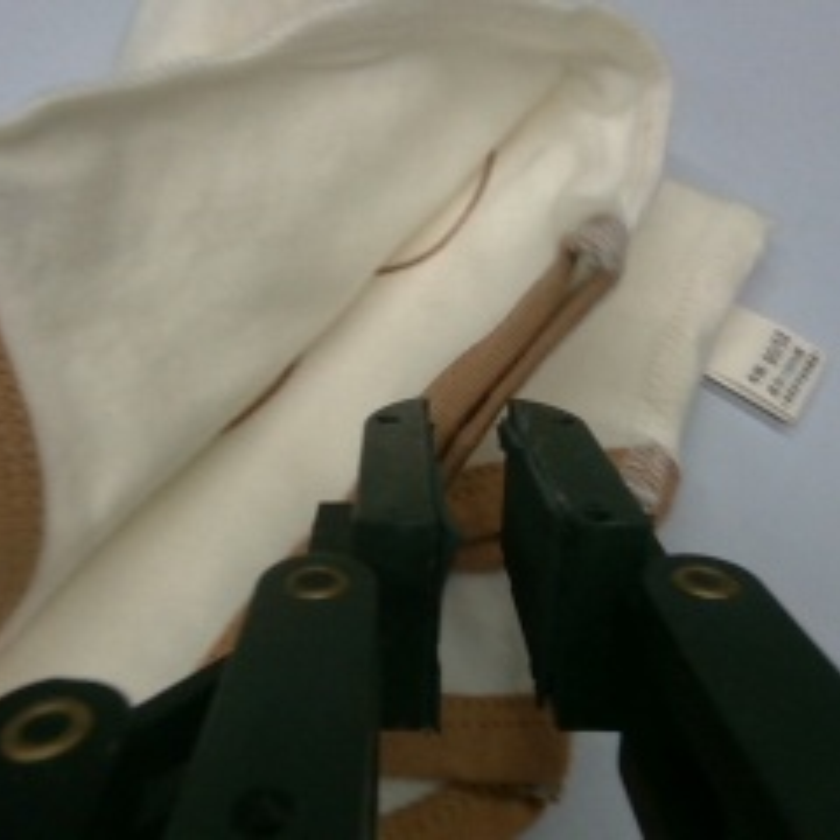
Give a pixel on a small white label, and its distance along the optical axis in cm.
(768, 365), 14.7 centimeters
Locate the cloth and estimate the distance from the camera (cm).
(190, 351), 11.6 centimeters
